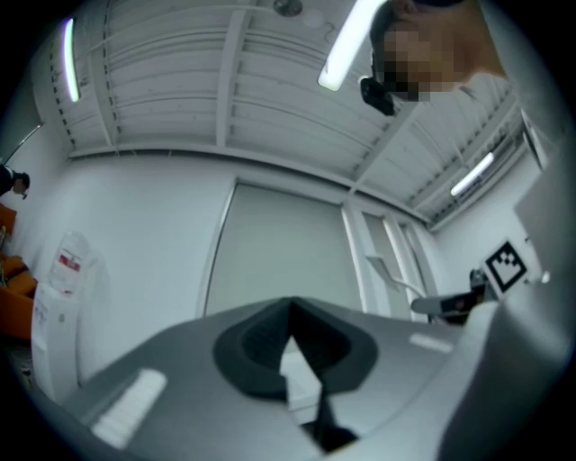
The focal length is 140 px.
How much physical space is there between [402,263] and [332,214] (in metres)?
1.440

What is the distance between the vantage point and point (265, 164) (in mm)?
1650

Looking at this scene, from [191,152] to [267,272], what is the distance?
173.8 centimetres

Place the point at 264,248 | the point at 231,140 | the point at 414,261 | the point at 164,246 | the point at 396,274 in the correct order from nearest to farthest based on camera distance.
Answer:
the point at 164,246 < the point at 264,248 < the point at 231,140 < the point at 396,274 < the point at 414,261

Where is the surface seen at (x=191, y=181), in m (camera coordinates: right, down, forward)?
(-0.992, -0.499, 1.158)

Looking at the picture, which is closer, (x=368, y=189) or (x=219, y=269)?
(x=219, y=269)

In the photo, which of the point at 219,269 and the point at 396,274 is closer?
the point at 219,269

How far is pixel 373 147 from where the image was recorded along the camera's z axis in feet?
4.918

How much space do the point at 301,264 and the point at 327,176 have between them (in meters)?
1.213

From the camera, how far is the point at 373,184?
2034mm

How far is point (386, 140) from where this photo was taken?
4.266ft

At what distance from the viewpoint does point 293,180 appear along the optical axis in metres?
1.646

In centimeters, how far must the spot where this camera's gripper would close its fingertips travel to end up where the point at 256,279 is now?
105.6

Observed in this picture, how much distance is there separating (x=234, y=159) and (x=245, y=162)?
0.144m

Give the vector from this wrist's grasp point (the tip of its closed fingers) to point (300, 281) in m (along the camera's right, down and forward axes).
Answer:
(0.092, 0.408, 1.073)

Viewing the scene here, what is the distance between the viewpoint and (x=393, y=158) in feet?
5.222

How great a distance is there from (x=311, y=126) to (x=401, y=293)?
100.74 inches

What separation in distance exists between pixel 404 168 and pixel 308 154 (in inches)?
64.99

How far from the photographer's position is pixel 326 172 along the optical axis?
167.5 cm

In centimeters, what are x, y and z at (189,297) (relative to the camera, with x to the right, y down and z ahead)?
(-64.2, 43.3, 70.7)

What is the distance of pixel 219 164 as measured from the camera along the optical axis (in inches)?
55.09

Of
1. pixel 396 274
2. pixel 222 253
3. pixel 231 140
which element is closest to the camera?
pixel 222 253

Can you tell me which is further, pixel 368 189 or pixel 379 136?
pixel 368 189

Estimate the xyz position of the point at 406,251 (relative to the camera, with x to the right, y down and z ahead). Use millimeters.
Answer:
(1889, 342, 1776)

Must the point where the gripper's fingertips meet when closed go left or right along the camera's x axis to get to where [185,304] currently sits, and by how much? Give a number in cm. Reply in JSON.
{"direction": "left", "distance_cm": 66.5}

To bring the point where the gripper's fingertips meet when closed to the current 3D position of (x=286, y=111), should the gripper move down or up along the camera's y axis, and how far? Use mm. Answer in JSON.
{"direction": "up", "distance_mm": 1337}

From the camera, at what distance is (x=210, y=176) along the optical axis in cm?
126.9
